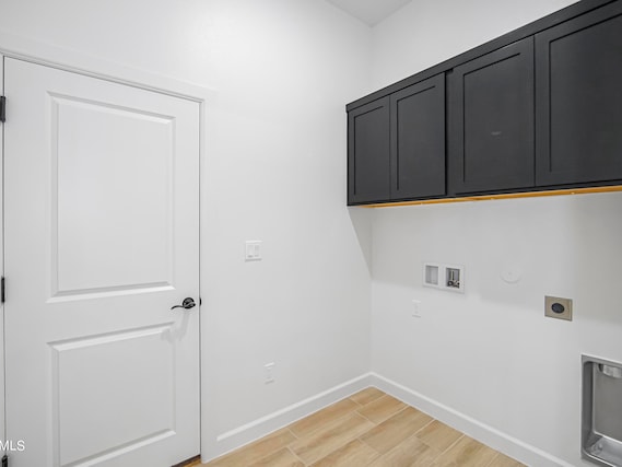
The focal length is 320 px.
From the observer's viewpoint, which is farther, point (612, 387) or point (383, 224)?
point (383, 224)

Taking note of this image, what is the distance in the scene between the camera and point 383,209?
2.70m

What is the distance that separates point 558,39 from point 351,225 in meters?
1.60

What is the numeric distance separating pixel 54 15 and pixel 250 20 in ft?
3.46

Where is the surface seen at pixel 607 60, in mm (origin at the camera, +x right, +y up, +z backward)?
(1207, 705, -1367)

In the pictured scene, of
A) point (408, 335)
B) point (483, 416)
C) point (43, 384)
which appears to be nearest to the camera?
point (43, 384)

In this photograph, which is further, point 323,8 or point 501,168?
point 323,8

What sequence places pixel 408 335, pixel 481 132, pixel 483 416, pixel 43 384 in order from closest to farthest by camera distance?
pixel 43 384 < pixel 481 132 < pixel 483 416 < pixel 408 335

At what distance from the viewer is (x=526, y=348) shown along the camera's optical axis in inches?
75.7

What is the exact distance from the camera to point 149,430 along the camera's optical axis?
67.2 inches

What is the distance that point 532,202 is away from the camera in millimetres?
1880

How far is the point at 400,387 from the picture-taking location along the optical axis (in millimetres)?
2566

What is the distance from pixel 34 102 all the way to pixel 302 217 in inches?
61.6

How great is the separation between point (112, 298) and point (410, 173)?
186 cm

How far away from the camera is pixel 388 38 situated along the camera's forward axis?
2.64 meters

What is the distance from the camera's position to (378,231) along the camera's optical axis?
2.73 meters

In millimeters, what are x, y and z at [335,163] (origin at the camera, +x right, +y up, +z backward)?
(183, 544, -2515)

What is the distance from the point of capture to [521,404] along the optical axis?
1939 millimetres

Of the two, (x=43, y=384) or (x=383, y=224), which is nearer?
(x=43, y=384)

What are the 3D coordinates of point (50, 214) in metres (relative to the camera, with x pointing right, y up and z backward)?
(-1.20, 0.09, -1.44)

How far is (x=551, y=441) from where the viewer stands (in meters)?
1.82

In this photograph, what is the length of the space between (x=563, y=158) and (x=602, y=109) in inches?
8.6

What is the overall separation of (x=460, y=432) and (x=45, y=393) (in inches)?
94.6
